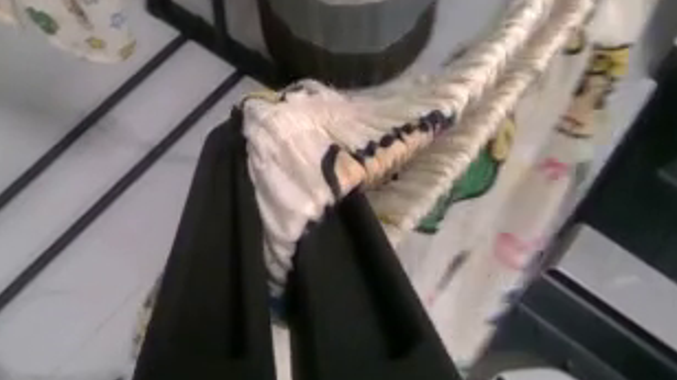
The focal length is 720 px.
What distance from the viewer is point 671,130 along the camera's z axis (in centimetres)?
70.1

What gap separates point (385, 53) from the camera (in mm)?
1164

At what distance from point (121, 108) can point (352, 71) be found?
41.3cm

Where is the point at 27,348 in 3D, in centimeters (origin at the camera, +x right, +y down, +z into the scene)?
(-46.6, 24.1, 101.6)

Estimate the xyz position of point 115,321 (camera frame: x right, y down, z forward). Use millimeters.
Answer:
(-338, 202, 1050)

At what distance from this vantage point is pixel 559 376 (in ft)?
1.93

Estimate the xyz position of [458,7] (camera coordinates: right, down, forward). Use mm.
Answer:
(218, -343, 1385)

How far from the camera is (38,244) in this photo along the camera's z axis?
1.10 m

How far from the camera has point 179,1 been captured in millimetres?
1363

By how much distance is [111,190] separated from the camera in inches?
45.34

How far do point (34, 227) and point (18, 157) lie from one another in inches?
5.70

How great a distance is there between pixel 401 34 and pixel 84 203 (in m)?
0.58

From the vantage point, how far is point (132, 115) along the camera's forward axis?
122.8 centimetres

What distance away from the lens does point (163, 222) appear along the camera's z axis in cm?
113.6

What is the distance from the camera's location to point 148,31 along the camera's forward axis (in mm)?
1318
